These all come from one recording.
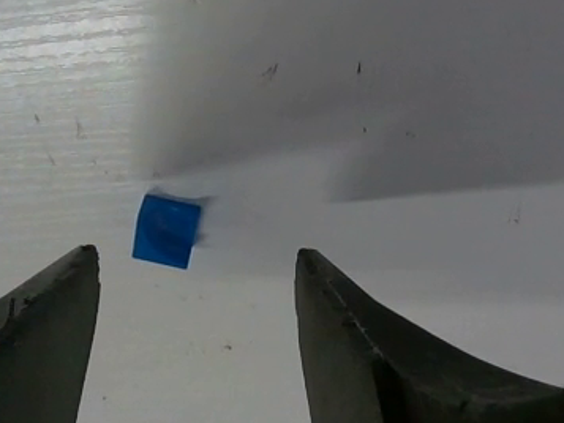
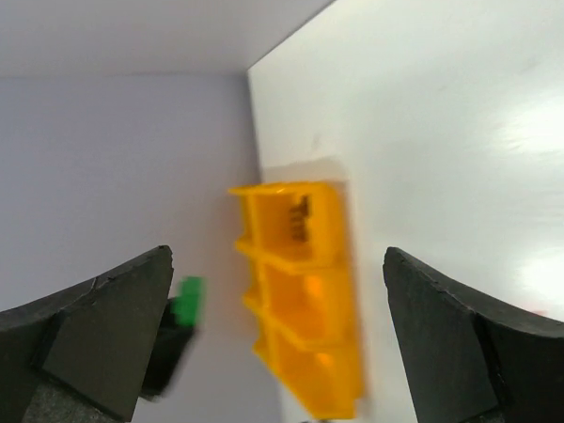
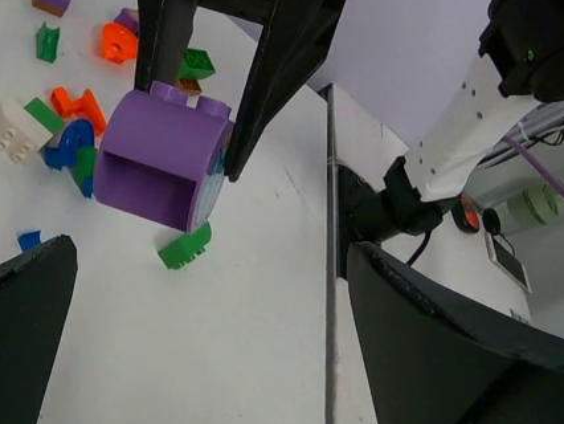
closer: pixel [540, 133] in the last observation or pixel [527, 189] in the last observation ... Pixel [540, 133] in the last observation.
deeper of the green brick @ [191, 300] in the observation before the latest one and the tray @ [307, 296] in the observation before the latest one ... The tray.
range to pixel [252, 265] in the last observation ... 55.4 centimetres.
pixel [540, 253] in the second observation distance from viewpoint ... 28.6 centimetres.
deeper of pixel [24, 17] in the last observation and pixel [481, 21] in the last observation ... Pixel [481, 21] in the last observation.
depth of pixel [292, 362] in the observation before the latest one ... 68.9 centimetres.
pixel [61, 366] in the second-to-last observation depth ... 8.1 centimetres.
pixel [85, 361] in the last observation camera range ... 37.3 centimetres.
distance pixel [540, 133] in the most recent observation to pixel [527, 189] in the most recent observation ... 25.8 centimetres.
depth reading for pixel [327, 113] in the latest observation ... 85.2 centimetres.
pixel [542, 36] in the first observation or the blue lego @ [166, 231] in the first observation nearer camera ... Pixel [542, 36] in the first observation.
